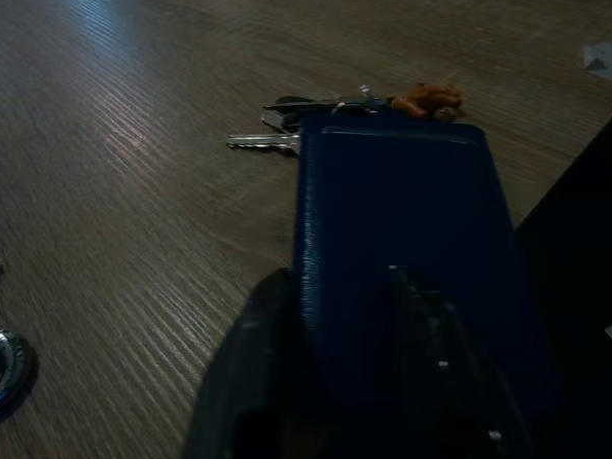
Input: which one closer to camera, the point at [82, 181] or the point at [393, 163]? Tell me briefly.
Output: Should be the point at [393, 163].
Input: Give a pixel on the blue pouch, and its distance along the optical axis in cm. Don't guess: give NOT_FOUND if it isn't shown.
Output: [401, 244], 11cm
